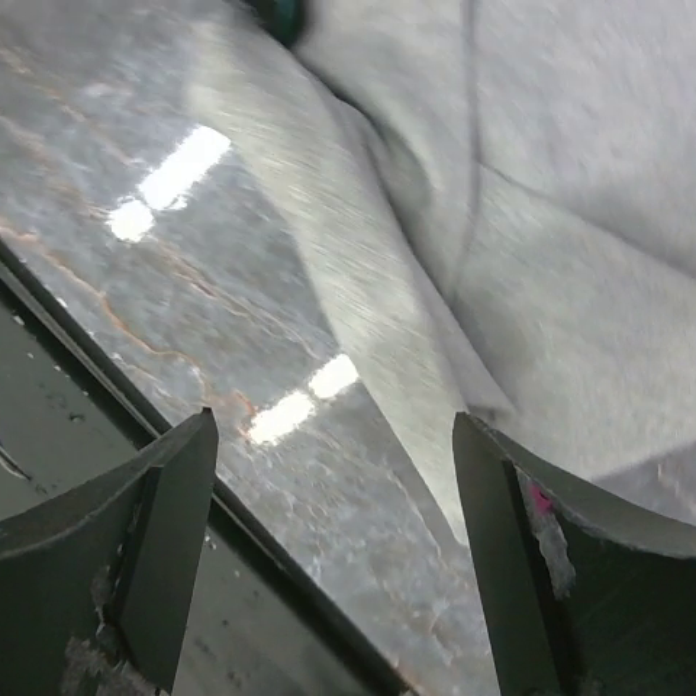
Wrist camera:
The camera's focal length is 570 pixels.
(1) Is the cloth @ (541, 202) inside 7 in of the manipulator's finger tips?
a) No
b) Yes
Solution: b) Yes
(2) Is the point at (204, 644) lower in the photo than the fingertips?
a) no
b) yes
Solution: b) yes
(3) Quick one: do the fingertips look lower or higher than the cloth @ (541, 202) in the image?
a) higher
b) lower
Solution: b) lower
